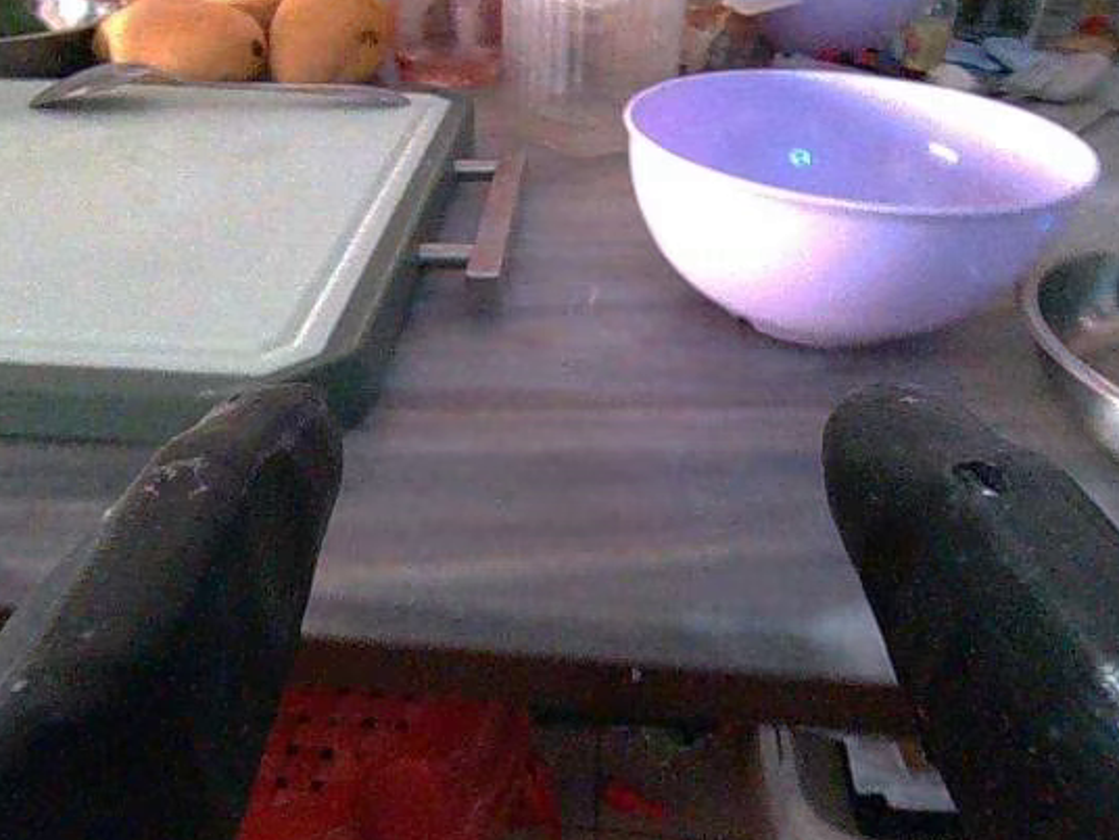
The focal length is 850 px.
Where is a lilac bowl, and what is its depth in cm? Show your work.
Location: (842, 205)
Edge pixels: (640, 202), (1064, 217)
Size in the image = √((1064 − 640)² + (217 − 202)²) = 424 px
True size ≈ 11.4 cm
Depth = focal length × true size ÷ size in the image = 850 × 11.4 ÷ 424 = 22.9 cm
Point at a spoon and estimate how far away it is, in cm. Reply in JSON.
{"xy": [103, 78], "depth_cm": 40.7}
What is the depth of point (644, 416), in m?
0.240
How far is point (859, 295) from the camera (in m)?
0.229
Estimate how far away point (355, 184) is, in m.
0.331
